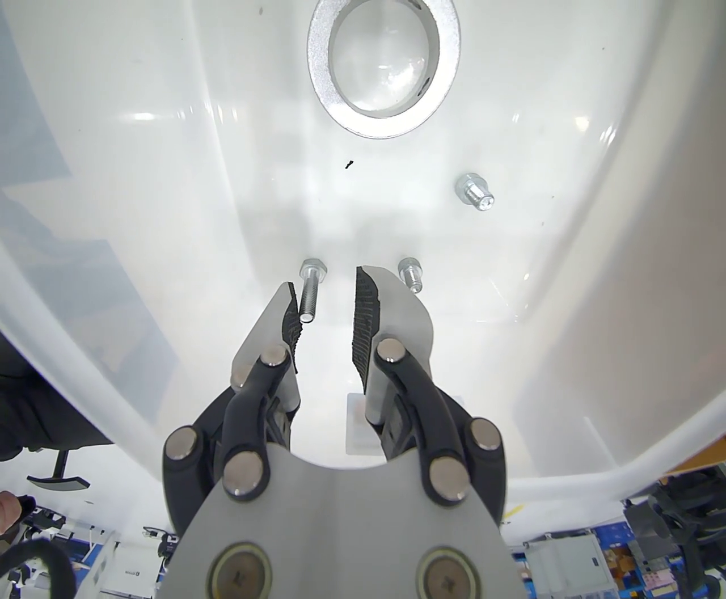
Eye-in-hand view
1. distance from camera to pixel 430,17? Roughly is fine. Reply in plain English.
The depth is 78 millimeters.
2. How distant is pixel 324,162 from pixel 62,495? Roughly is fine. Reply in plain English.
Somewhere around 5314 millimeters.
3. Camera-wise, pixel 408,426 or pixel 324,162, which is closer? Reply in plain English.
The closer one is pixel 408,426.
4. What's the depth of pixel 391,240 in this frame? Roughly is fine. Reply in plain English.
Roughly 143 millimeters.
